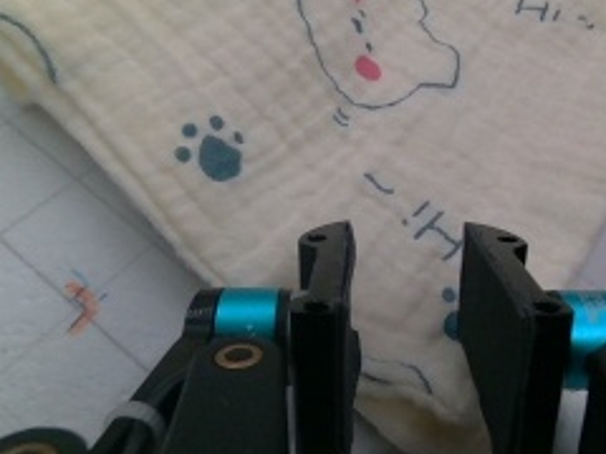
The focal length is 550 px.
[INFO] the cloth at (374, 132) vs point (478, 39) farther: point (478, 39)
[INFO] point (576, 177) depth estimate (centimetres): 13
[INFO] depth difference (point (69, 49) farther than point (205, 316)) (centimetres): 4
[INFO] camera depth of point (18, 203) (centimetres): 12
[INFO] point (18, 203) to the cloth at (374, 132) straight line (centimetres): 8
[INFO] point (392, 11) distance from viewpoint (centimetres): 15
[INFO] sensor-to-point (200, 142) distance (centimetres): 12
